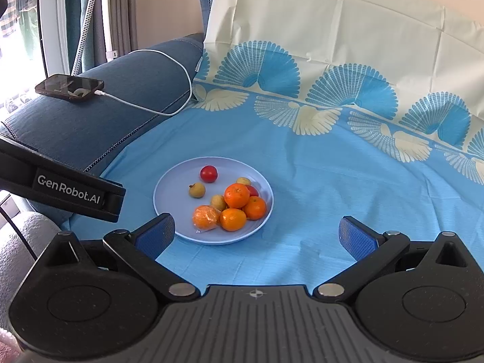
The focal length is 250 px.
A gripper closing on the orange located at (232,219) needs an opening of about four centimetres.
